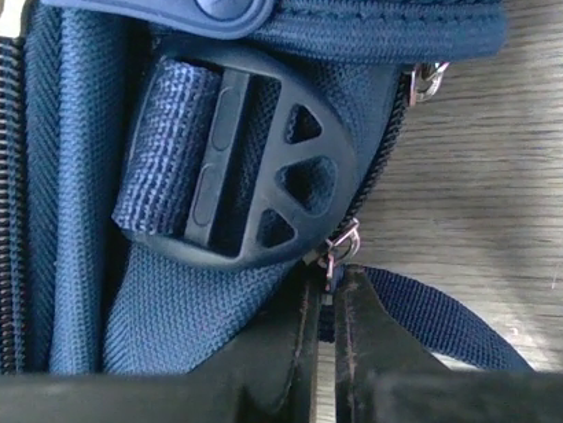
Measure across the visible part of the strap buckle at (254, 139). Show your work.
Physical span ≈ 3.4 cm
Opposite edges: (232, 269), (269, 57)
Span in pixels = √((269 − 232)² + (269 − 57)²) = 215 px
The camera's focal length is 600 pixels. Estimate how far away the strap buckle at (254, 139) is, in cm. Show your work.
Distance = focal length × physical span / span in pixels = 600 × 3.4 / 215 = 9.5 cm
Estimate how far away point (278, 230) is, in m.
0.101
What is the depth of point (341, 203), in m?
0.101
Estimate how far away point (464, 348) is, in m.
0.140
